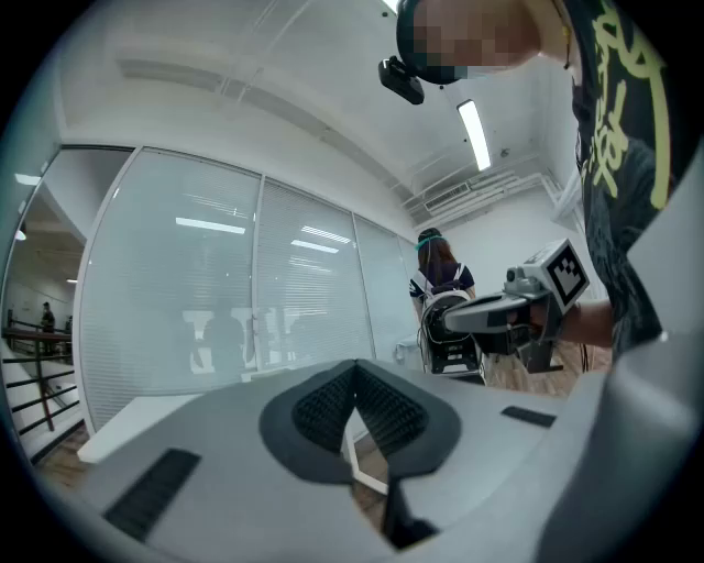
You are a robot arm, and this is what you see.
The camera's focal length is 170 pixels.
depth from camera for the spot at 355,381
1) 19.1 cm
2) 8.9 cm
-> 2) 8.9 cm
